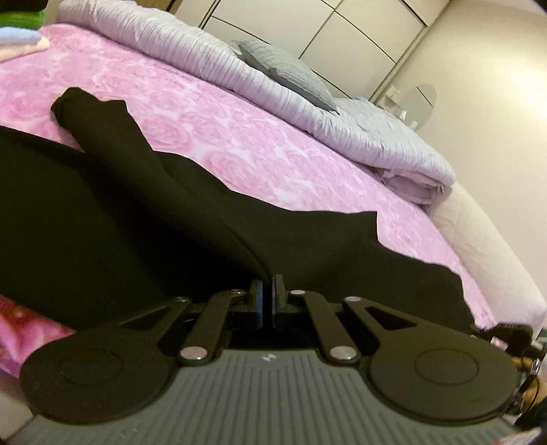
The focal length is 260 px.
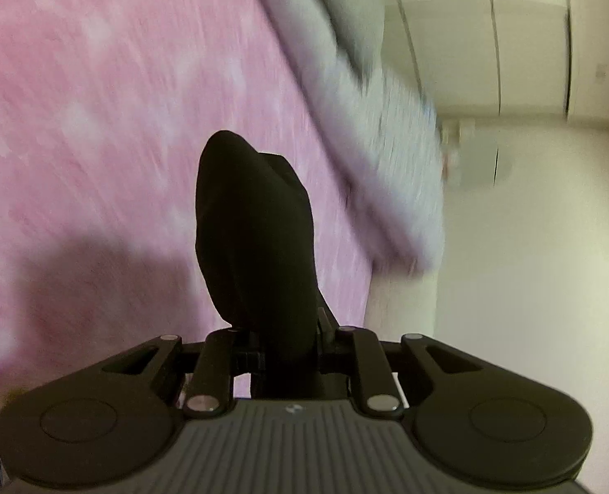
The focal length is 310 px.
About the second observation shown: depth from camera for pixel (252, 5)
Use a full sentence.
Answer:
The estimated depth of pixel (252, 5) from the camera is 46.2 cm.
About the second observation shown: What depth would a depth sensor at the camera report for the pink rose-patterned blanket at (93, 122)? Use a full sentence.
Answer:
From where the picture was taken, the pink rose-patterned blanket at (93, 122) is about 23.5 cm away.
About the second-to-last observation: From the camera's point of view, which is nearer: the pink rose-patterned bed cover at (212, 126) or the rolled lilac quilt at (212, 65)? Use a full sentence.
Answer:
Of the pink rose-patterned bed cover at (212, 126) and the rolled lilac quilt at (212, 65), nearest the camera position is the pink rose-patterned bed cover.
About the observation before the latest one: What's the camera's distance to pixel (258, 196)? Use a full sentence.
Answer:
Looking through the camera, pixel (258, 196) is about 37.7 cm away.
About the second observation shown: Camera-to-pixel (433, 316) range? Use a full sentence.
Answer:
The scene depth at pixel (433, 316) is 120.3 cm.
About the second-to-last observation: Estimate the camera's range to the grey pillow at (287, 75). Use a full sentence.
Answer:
The scene depth at the grey pillow at (287, 75) is 81.3 cm.
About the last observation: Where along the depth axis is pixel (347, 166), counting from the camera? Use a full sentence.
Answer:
Pixel (347, 166) lies at roughly 87.4 cm from the camera.
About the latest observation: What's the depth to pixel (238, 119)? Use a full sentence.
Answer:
The range from the camera to pixel (238, 119) is 46.3 cm.
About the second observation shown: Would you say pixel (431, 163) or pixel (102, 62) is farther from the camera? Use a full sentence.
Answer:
Of pixel (431, 163) and pixel (102, 62), the one with the larger depth is pixel (431, 163).
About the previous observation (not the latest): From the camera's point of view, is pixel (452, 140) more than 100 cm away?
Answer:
Yes.
